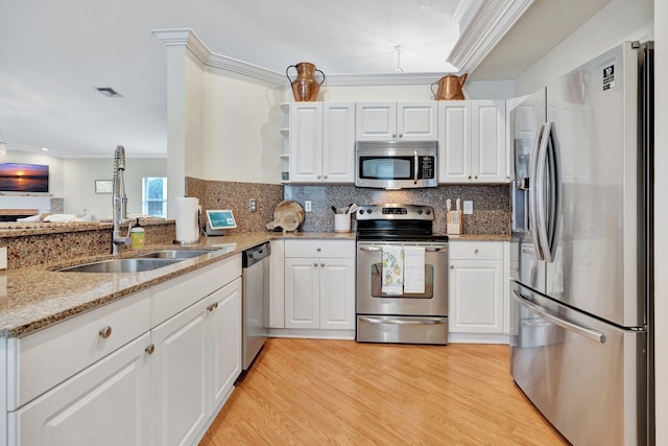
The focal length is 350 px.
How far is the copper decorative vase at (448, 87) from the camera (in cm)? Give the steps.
Endpoints: (430, 87), (463, 87)
Physical size ≈ 30.1 cm
Apparent size = 463 - 430 = 33 px
Depth = focal length · physical size / apparent size = 350 · 30.1 / 33 = 319.2 cm
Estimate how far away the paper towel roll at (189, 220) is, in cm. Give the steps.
Endpoints: (187, 196), (187, 244)
Physical size ≈ 32.8 cm
Apparent size = 244 - 196 = 48 px
Depth = focal length · physical size / apparent size = 350 · 32.8 / 48 = 239.2 cm
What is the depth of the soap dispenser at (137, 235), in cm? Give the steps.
Endpoints: (137, 217), (137, 249)
Physical size ≈ 18.8 cm
Apparent size = 249 - 217 = 32 px
Depth = focal length · physical size / apparent size = 350 · 18.8 / 32 = 205.6 cm
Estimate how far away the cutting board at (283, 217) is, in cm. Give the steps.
Endpoints: (267, 223), (303, 223)
Physical size ≈ 35.4 cm
Apparent size = 303 - 267 = 36 px
Depth = focal length · physical size / apparent size = 350 · 35.4 / 36 = 344.2 cm
